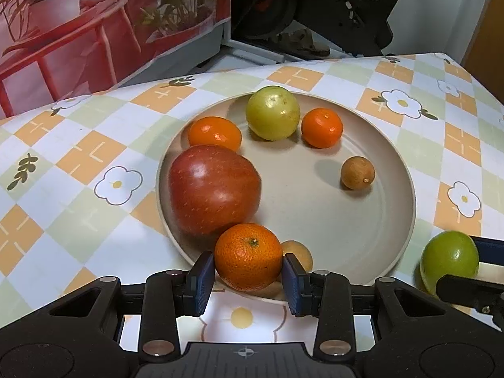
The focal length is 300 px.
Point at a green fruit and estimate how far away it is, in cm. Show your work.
Pixel: (273, 108)
Opposite edges: (273, 85), (273, 140)
Size in pixels = 140 - 85 = 55 px
Actual size ≈ 4.7 cm
Depth = focal length * actual size / size in pixels = 300 * 4.7 / 55 = 25.6 cm
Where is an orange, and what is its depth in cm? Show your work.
Pixel: (248, 255)
Opposite edges: (248, 223), (248, 291)
Size in pixels = 291 - 223 = 68 px
Actual size ≈ 3.5 cm
Depth = focal length * actual size / size in pixels = 300 * 3.5 / 68 = 15.4 cm
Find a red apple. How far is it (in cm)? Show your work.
Pixel: (215, 186)
Opposite edges: (170, 194), (260, 183)
Size in pixels = sqrt((260 - 170)^2 + (194 - 183)^2) = 91 px
Actual size ≈ 5.4 cm
Depth = focal length * actual size / size in pixels = 300 * 5.4 / 91 = 17.8 cm
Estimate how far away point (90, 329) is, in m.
0.062
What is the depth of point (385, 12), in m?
0.848
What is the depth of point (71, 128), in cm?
28.4
